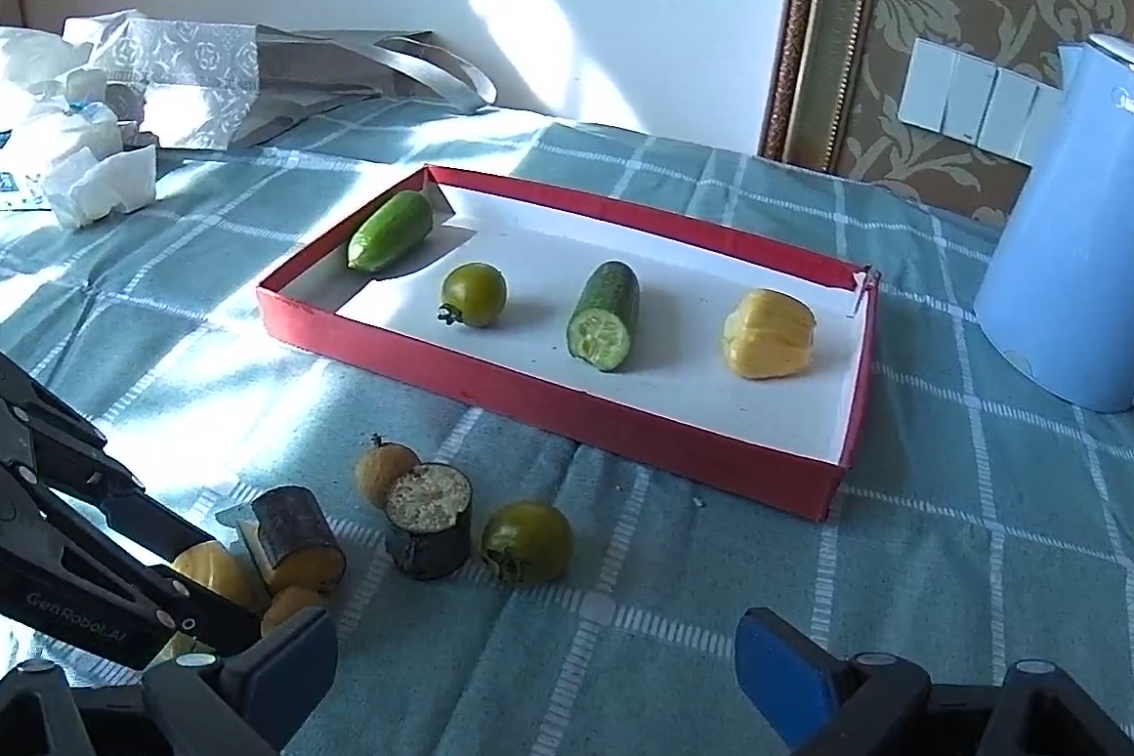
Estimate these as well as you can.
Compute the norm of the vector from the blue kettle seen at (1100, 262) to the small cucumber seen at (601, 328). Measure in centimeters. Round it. 32 centimeters.
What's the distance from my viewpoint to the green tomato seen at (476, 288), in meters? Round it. 0.38 meters.
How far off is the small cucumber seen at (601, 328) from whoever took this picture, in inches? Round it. 14 inches.
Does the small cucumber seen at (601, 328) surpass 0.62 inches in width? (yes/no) Yes.
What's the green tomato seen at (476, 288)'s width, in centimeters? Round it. 3 centimeters.
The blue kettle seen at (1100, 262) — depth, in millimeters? 344 millimeters.
